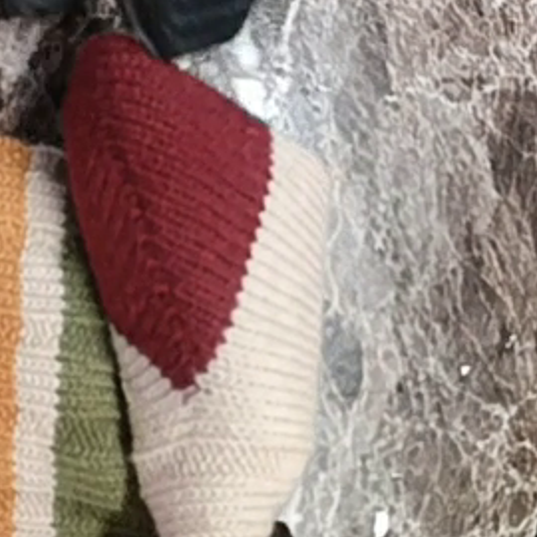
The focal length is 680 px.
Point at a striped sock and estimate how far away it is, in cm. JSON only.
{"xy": [201, 211], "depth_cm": 8.3}
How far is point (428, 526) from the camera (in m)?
0.115
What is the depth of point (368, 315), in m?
0.120
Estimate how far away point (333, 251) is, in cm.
12.0
